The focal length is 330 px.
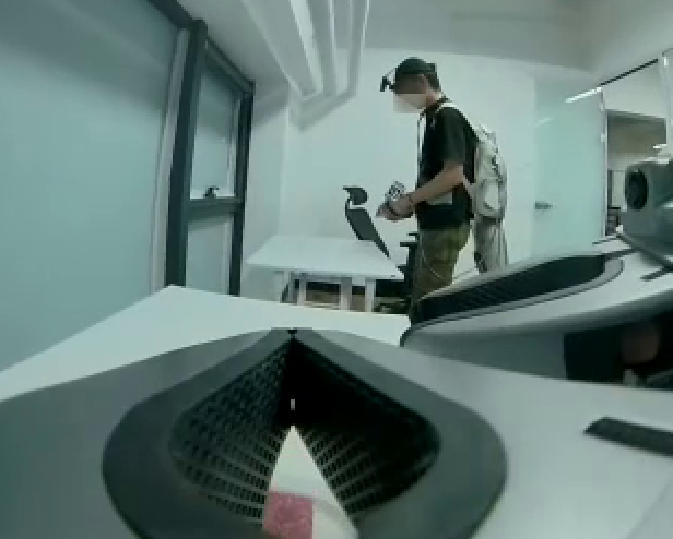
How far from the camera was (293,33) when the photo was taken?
5.454 feet

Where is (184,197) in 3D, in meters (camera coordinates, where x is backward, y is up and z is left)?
(-1.311, 0.291, 0.656)

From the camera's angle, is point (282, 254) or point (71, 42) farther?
point (282, 254)

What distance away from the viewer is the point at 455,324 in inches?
4.46

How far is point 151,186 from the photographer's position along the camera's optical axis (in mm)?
1217

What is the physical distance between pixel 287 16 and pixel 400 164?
76.29 inches

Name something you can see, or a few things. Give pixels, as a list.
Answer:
- meat [287, 524]

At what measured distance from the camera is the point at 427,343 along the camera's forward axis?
0.383 feet

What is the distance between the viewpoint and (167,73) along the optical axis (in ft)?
3.653

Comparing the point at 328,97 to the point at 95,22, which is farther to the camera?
the point at 328,97

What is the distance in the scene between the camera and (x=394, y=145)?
10.088 ft

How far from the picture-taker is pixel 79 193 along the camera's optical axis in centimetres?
81.7

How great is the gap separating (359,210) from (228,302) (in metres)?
2.012

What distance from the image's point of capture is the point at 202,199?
164.8 centimetres

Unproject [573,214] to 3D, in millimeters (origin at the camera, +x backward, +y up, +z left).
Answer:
(-3249, 456, -2587)

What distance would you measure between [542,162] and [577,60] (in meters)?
1.359

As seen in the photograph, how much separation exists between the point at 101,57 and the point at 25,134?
15.07 inches

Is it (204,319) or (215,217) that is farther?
(215,217)
